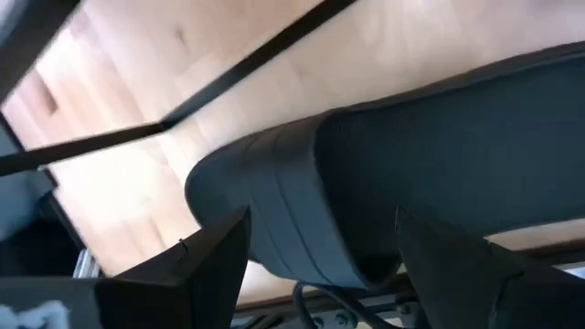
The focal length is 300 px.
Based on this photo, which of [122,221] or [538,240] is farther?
[122,221]

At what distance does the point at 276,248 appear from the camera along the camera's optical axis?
0.554 ft

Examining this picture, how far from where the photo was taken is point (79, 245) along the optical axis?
351 millimetres

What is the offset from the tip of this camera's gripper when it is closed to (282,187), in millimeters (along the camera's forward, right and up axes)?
(40, -16, 8)

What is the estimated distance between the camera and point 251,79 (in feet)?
0.671

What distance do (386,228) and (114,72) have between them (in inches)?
9.80

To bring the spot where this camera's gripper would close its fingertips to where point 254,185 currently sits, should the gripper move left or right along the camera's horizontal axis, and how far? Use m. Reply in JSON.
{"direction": "left", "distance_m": 0.032}

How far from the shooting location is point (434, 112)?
0.483ft

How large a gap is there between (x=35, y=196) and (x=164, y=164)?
21.9 centimetres

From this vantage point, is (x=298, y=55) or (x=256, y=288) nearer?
(x=298, y=55)

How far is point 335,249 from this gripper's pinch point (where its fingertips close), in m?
0.041

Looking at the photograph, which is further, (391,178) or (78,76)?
(78,76)

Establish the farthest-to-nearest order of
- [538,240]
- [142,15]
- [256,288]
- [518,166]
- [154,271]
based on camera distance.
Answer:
[256,288], [142,15], [538,240], [518,166], [154,271]

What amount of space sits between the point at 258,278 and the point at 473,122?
0.204m

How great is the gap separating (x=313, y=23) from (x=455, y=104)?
9.4 cm

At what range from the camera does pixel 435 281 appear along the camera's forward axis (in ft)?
0.261

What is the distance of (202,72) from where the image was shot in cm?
21.7

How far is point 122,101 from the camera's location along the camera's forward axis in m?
0.255

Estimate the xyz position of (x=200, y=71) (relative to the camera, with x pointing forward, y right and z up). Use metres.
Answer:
(0.217, -0.069, 0.070)

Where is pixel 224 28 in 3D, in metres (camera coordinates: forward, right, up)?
(0.200, -0.047, 0.094)

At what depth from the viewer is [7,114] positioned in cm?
32.5

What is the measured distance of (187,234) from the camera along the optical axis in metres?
0.276

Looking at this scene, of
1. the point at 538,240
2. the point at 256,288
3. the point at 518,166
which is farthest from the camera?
the point at 256,288

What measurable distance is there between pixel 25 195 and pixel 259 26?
0.368 meters

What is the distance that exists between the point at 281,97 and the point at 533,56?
0.444 feet

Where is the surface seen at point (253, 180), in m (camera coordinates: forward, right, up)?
(0.162, -0.022, -0.008)

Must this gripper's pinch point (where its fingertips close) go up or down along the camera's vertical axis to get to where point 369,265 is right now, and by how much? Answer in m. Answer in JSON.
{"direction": "down", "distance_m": 0.039}
